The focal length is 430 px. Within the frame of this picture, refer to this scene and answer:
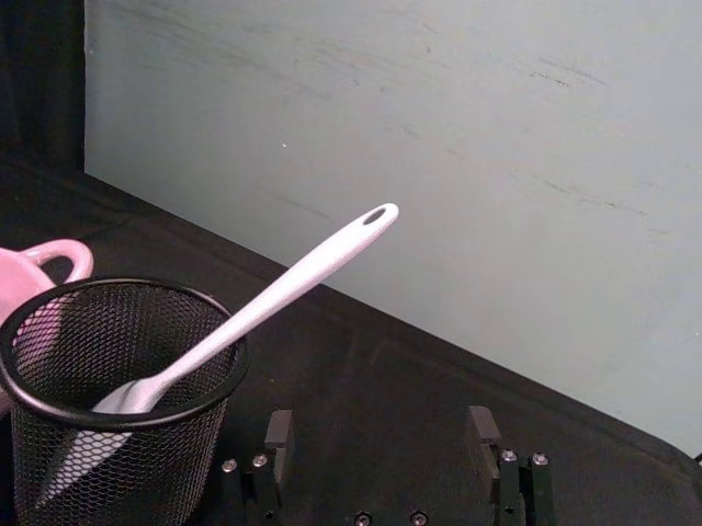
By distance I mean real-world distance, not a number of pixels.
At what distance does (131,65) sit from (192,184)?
233 mm

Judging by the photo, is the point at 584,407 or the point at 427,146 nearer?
the point at 584,407

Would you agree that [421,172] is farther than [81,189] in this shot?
Yes

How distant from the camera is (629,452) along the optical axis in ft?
1.20

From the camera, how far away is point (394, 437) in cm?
30.9

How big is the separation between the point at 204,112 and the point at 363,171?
30.6cm

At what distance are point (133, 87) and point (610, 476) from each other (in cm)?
89.8

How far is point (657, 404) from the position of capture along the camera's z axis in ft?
2.30

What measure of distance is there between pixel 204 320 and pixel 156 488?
7.3 cm

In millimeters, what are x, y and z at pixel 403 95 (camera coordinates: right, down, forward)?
(80, -253, 649)

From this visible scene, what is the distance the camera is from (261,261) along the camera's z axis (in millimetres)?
437

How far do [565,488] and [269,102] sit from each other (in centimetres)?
65.9

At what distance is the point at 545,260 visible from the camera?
67.2 cm

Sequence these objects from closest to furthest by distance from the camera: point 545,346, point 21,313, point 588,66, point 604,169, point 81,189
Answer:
point 21,313
point 81,189
point 588,66
point 604,169
point 545,346

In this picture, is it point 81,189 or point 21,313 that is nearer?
point 21,313

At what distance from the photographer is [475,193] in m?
0.67

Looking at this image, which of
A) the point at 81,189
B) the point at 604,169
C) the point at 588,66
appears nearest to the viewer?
the point at 81,189

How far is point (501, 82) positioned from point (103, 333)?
59.4 centimetres

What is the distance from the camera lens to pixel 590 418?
0.39 metres

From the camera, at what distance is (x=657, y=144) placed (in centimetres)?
57.3

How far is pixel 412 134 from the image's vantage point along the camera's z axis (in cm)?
66.5

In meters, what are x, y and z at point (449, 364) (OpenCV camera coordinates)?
(0.090, 0.092, 0.392)

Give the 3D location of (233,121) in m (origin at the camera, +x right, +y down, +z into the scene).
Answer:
(-0.204, -0.248, 0.748)
